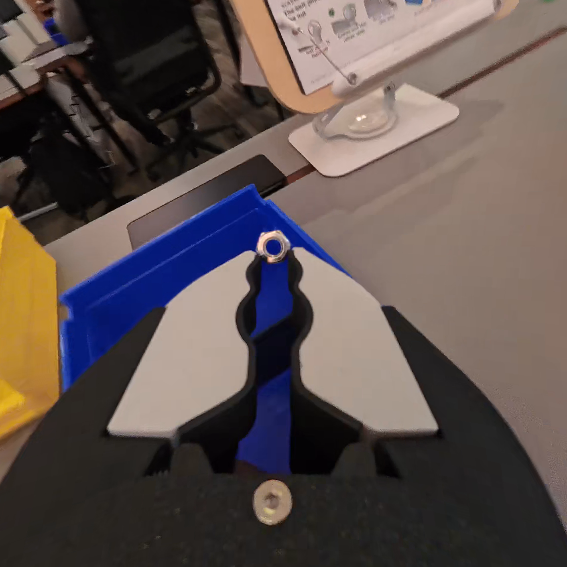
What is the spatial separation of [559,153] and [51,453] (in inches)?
20.41

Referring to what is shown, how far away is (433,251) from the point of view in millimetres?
344

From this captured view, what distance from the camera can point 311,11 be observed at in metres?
0.321

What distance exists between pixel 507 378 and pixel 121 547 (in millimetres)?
292

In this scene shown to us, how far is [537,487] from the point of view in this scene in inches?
2.22

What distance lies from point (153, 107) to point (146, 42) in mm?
280

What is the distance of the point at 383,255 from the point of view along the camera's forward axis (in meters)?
0.357

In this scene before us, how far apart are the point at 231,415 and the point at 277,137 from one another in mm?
573

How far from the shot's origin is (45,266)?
18.17 inches

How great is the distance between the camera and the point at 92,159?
7.336 ft

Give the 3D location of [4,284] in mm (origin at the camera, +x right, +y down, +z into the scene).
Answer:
(-305, 0, 346)

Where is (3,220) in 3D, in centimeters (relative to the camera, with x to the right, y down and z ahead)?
(-38.8, -8.8, 43.7)

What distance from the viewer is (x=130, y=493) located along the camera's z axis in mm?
50

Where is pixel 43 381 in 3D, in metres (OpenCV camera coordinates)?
(-0.250, 0.101, 0.331)

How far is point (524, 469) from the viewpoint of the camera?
0.059 m

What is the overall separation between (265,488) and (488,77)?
2.179 ft

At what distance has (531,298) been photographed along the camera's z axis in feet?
0.949

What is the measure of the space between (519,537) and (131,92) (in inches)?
73.77
